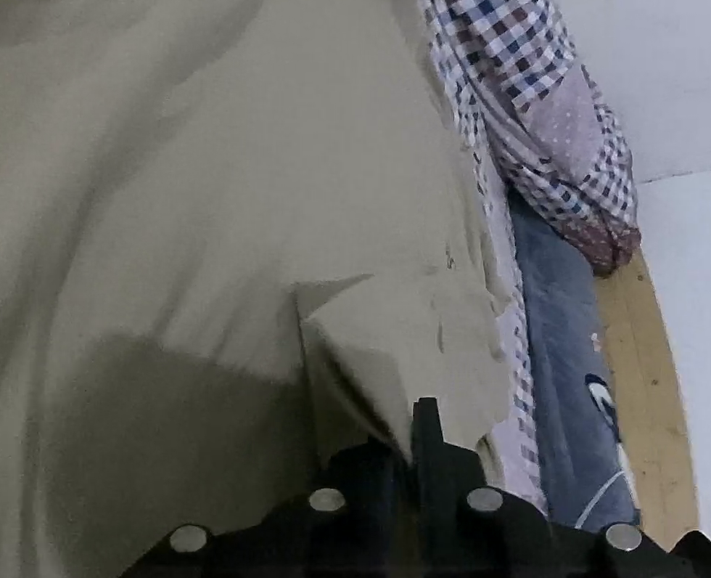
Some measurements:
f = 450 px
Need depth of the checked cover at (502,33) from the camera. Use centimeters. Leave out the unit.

68.9

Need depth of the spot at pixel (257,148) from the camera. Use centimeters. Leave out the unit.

15.7

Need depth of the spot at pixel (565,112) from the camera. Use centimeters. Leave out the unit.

82.2

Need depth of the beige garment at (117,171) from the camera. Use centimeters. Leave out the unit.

10.0

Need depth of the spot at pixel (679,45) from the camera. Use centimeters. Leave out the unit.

96.6

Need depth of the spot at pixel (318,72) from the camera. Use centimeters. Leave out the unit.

21.3

